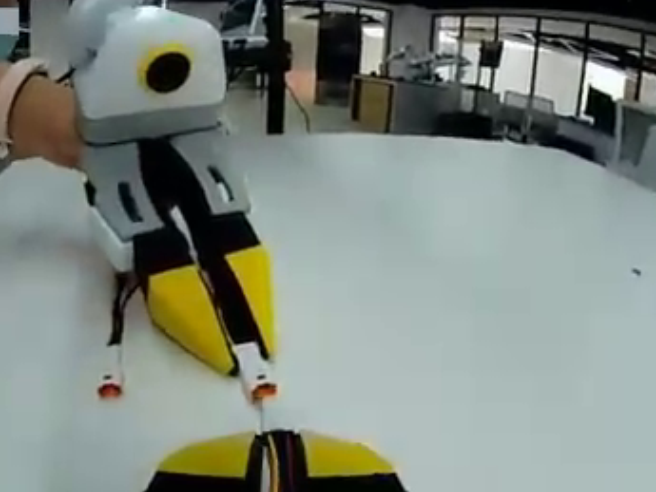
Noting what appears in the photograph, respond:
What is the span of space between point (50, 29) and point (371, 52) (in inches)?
188.31

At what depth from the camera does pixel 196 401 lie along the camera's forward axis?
14.1 centimetres

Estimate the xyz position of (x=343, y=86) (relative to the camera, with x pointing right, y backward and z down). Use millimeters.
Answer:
(275, -5588, -2335)

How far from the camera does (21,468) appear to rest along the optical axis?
0.093 metres

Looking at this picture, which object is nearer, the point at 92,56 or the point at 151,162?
the point at 92,56

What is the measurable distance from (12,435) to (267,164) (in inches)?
15.73

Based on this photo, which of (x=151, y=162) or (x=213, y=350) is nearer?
(x=213, y=350)

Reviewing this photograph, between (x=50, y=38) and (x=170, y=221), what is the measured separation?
6.070 m

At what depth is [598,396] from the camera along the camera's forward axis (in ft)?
0.514

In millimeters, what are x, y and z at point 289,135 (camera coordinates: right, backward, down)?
(-59, -636, -180)

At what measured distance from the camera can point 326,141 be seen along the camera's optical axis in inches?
24.18

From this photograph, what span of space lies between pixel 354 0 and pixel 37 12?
15.587 ft

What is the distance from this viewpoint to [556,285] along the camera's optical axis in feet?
0.838

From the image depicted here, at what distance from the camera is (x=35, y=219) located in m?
0.277

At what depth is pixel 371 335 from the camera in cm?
19.1

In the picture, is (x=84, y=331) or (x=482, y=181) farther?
(x=482, y=181)

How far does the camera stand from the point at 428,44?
5.837 m

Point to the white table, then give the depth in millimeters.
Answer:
(561, 346), 192 millimeters
